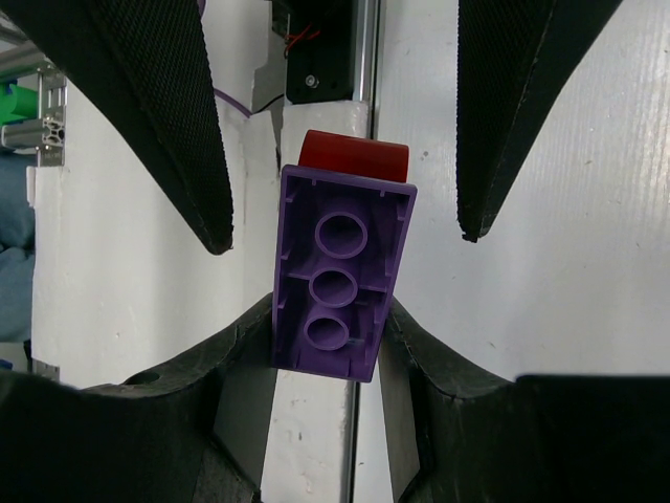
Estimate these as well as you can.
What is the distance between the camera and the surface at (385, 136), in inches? 14 in
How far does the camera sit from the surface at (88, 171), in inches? 23 in
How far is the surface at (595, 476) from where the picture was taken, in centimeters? 3 cm
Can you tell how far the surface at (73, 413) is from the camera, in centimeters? 4 cm
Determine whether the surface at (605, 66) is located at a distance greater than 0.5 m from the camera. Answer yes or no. no
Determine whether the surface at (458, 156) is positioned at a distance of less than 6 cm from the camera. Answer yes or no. no
